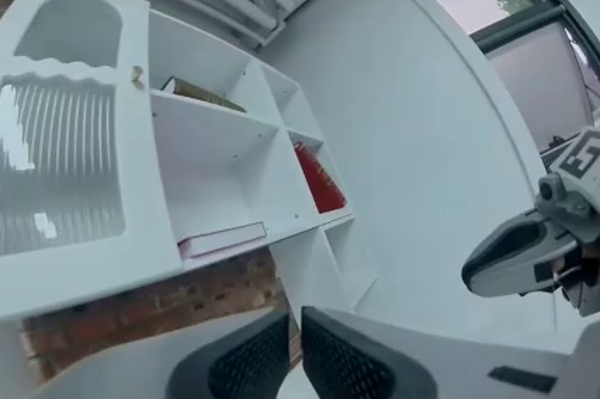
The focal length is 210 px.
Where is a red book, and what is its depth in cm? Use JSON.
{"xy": [328, 197], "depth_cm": 72.4}
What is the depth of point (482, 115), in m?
0.751
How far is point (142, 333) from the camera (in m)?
0.403
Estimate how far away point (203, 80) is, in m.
0.670
